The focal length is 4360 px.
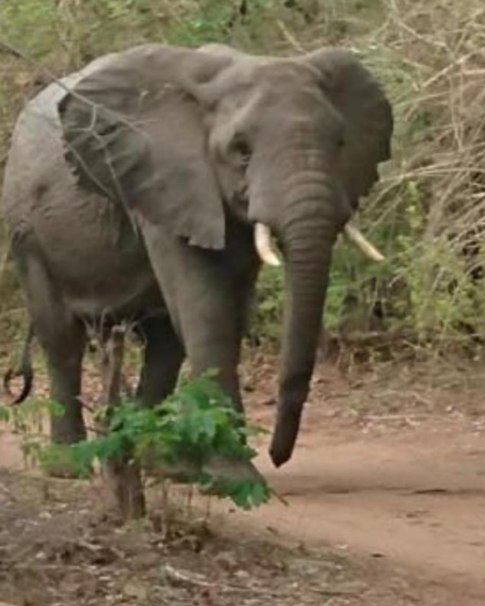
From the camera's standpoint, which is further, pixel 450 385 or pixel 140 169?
pixel 450 385

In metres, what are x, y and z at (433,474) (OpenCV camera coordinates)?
(1.10, 0.99, 25.13)

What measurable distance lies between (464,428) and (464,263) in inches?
106

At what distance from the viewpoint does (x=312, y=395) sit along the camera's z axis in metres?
33.8

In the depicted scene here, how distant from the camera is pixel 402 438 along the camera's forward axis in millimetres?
29103

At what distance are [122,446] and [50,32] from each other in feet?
65.9

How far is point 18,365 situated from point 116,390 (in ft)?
57.1

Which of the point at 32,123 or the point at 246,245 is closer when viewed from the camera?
the point at 246,245

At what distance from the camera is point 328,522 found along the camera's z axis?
2066 cm

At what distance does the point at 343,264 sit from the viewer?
114 ft

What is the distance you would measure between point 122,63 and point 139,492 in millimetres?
6486

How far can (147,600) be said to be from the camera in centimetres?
1580

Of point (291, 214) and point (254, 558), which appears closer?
point (254, 558)

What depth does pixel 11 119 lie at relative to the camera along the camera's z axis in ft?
124

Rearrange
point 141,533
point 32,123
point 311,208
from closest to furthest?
point 141,533 < point 311,208 < point 32,123

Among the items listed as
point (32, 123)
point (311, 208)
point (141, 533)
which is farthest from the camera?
point (32, 123)

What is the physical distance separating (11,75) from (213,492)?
64.9ft

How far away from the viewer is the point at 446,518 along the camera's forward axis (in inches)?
838

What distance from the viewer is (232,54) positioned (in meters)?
23.3

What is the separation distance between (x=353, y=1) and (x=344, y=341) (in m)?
2.76

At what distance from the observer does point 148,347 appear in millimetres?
25918

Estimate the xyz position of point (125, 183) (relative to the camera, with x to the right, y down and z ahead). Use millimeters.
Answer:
(-626, -642, 23387)

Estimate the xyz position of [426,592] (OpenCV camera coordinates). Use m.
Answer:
(0.72, 1.13, 17.04)
